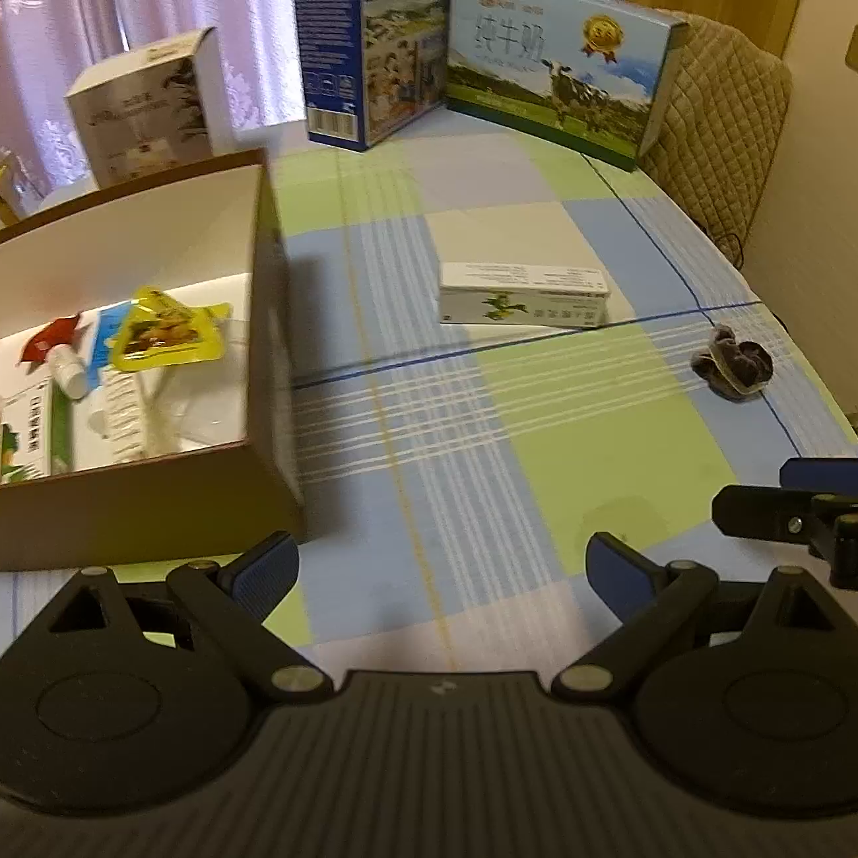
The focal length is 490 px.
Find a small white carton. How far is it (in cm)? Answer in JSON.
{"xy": [480, 293], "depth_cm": 34.0}
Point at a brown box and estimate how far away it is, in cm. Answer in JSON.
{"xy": [200, 222], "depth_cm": 32.6}
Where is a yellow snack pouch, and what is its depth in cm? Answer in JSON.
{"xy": [160, 332], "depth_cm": 29.1}
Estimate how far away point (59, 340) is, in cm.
31.7
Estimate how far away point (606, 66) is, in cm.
42.7
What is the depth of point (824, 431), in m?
0.325
